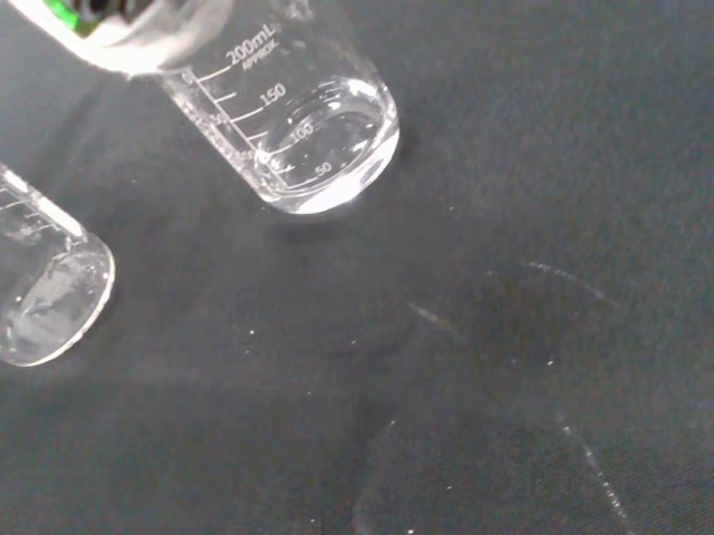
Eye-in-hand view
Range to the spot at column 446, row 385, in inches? 7.6 inches.
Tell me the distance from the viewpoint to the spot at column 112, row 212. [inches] 12.7 inches.
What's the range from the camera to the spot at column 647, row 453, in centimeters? 16.0 centimeters.
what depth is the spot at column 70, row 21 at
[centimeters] 17.1 centimeters.
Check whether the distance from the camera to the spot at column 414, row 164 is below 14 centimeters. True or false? False.
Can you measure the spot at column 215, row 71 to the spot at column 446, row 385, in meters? 0.118 meters.
